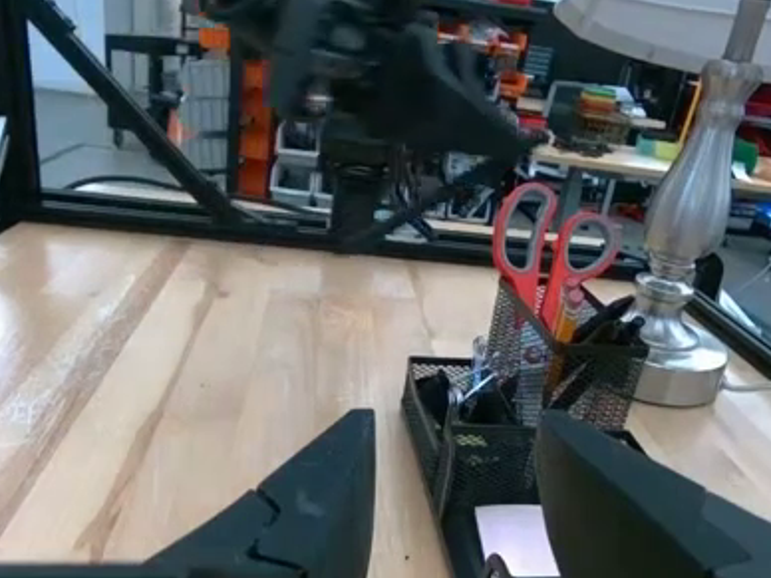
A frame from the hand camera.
fingertip approach distance the red-handled scissors at (563,273) = 11.4 inches
fingertip-to-red-handled scissors at (563,273) lateral offset = right 3.8 inches
